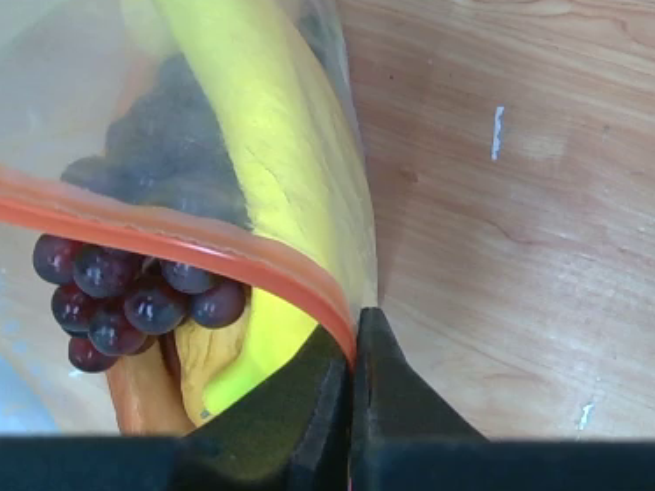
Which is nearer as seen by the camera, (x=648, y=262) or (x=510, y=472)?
(x=510, y=472)

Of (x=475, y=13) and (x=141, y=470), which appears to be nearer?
(x=141, y=470)

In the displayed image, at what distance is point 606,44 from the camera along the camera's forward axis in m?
0.309

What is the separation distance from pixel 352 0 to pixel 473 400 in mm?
208

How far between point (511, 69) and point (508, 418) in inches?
6.69

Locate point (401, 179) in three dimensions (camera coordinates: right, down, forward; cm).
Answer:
(3.7, -3.3, 33.7)

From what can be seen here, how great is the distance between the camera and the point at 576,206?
31.6 cm

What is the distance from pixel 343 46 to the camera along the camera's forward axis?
336 mm

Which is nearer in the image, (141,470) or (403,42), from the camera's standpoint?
(141,470)

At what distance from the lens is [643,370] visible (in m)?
0.312

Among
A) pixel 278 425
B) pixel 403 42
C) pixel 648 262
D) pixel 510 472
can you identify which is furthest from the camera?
pixel 403 42

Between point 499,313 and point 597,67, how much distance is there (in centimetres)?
12.6

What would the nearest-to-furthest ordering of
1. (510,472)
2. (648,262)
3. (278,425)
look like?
(510,472) < (278,425) < (648,262)

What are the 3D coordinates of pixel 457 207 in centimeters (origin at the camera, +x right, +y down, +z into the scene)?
(6.4, -1.9, 33.1)

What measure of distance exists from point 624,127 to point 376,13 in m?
0.132

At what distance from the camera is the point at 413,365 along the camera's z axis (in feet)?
1.117

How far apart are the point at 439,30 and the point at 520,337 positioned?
0.155 meters

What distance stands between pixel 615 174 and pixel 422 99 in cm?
9.9

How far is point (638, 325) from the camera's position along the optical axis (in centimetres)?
31.1

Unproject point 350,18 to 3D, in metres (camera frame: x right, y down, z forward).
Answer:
(0.012, -0.114, 0.340)

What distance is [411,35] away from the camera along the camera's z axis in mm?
332

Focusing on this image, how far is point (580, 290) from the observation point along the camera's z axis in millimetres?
318

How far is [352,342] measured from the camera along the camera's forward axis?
121 millimetres
